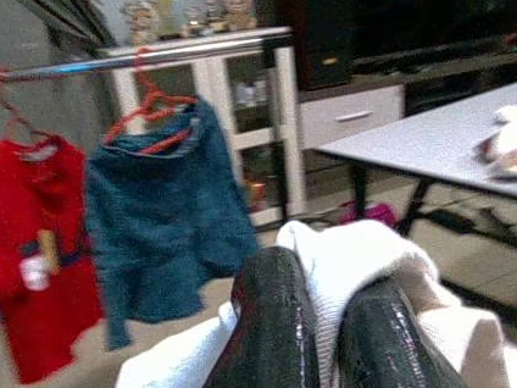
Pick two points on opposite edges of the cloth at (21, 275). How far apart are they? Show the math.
True span ~ 40.5 cm
Edges: (6, 139), (34, 381)
Span in the image = sqrt((34 - 6)**2 + (381 - 139)**2) = 244 px
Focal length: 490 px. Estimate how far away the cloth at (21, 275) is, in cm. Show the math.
Distance = focal length * true span / span in the image = 490 * 40.5 / 244 = 81.3 cm
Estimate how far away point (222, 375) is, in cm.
6.7
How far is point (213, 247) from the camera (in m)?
0.961
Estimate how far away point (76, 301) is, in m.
0.909
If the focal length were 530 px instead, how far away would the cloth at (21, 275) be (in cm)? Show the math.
Distance = focal length * true span / span in the image = 530 * 40.5 / 244 = 88.0 cm
